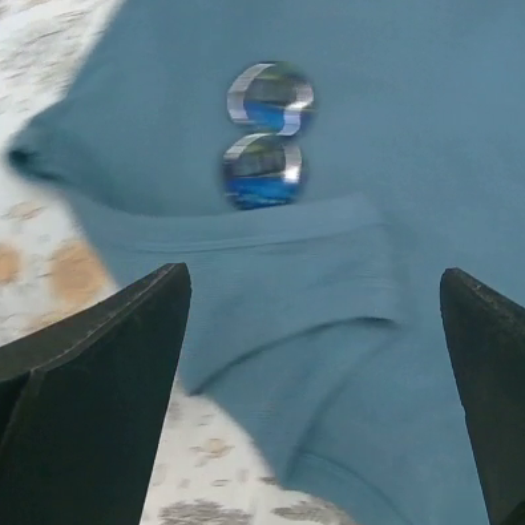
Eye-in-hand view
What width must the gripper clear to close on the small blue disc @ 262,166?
0.04 metres.

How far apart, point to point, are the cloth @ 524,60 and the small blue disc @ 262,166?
0.16 metres.

